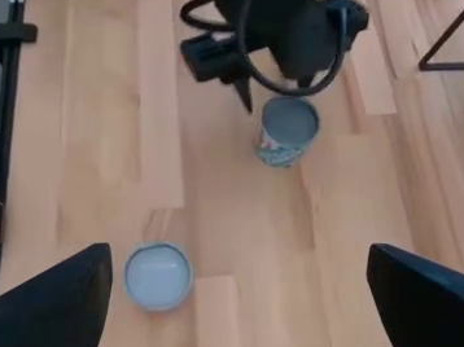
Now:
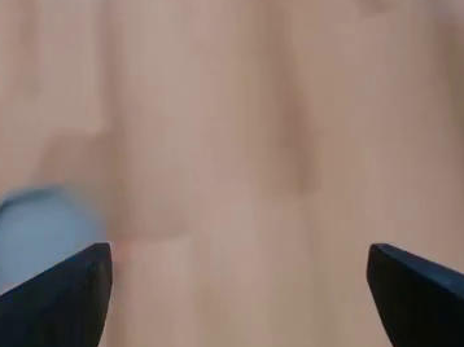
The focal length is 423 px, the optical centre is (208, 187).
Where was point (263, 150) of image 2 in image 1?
[282, 223]
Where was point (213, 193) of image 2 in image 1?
[250, 249]
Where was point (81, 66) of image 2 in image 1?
[167, 164]
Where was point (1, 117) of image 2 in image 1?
[118, 195]
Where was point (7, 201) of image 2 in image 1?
[140, 250]
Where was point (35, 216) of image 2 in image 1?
[156, 260]
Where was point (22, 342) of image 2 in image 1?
on the gripper
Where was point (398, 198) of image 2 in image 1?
[366, 257]
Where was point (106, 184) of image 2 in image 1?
[184, 241]
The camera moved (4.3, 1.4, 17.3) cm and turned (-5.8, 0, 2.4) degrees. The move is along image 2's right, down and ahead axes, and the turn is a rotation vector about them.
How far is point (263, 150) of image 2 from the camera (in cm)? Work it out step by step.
Same point in image 1: (282, 223)
Lens distortion: small
Corrected for the turn = (282, 223) rotated by (5.8, 0, -2.4) degrees = (282, 177)
Parallax in y = 177 - 150 = 27 px
Pixels from centre = 177 - 187 = -10 px
Depth = (focal length * move down - pixels from centre * move ahead) / parallax = (423 * 1.4 - (-10) * 17.3) / 27 = (592.2 - (-173)) / 27 = 765.2 / 27 = 28.3 cm
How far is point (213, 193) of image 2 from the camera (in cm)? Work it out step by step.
Same point in image 1: (250, 249)
Lens distortion: small
Corrected for the turn = (250, 249) rotated by (5.8, 0, -2.4) degrees = (251, 204)
Parallax in x = 251 - 213 = 38 px
Pixels from centre = 251 - 208 = 43 px
Depth = (focal length * move right - pixels from centre * move ahead) / parallax = (423 * 4.3 - 43 * 17.3) / 38 = (1818.9 - 743.9) / 38 = 1075 / 38 = 28.3 cm
